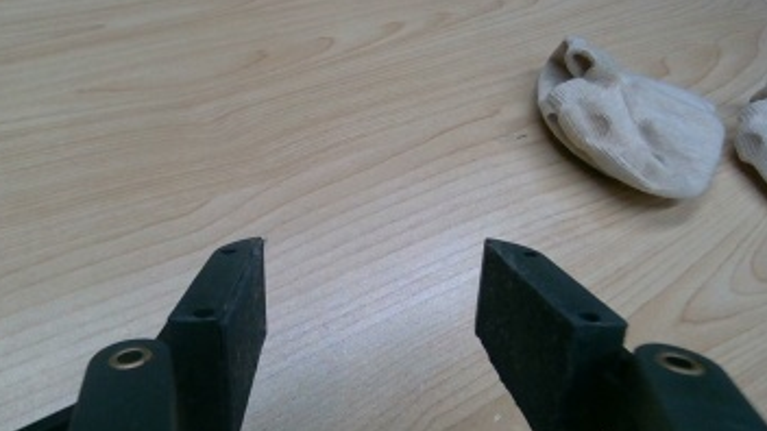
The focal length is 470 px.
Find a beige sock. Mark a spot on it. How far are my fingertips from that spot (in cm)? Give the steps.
Where the fingertips would meet: at (367, 279), depth: about 11.4 cm
Beige sock: at (639, 127), depth: about 22.1 cm
Forward = object depth - fingertip depth = 22.1 - 11.4 = 10.7 cm
Right of the fingertips: about 13.8 cm
Down from the fingertips: about -6.5 cm
Total distance = sqrt(forward^2 + right^2 + down^2) = sqrt(10.7^2 + 13.8^2 + (-6.5)^2) = 18.6 cm
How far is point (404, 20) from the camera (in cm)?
29.9
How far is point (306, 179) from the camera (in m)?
0.209
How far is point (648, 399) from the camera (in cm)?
6.1
